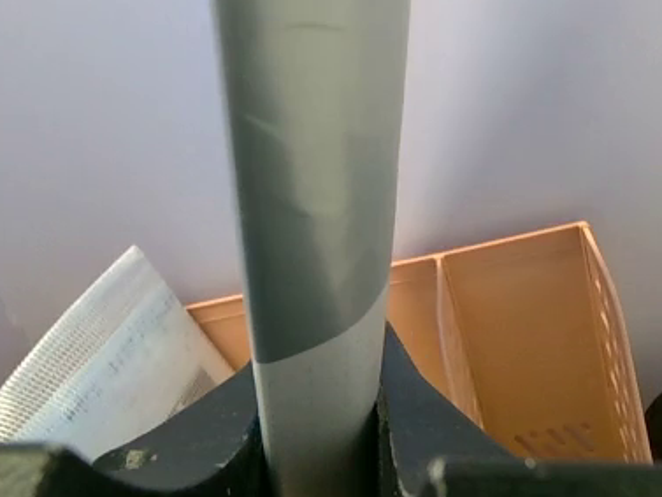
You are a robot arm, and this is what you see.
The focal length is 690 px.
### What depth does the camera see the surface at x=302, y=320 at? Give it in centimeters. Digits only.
7.8

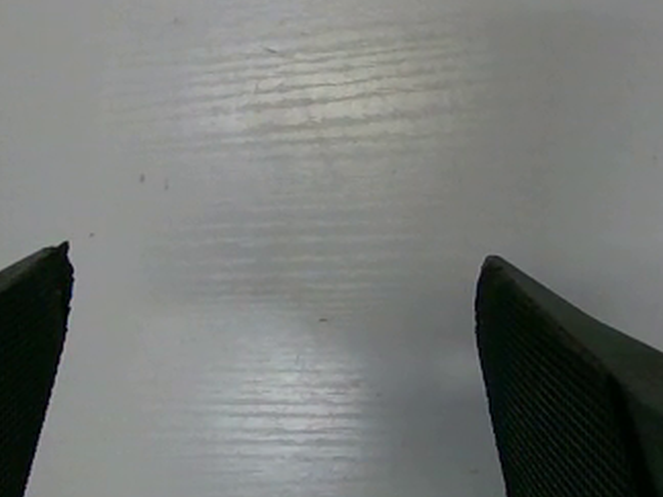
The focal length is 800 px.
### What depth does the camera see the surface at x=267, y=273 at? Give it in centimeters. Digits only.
25.9

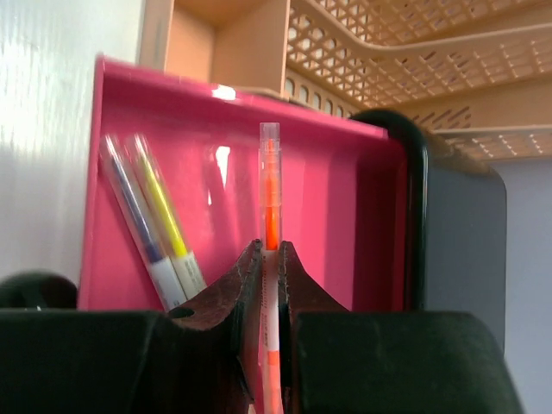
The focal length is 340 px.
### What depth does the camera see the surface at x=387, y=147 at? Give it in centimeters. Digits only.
18.0

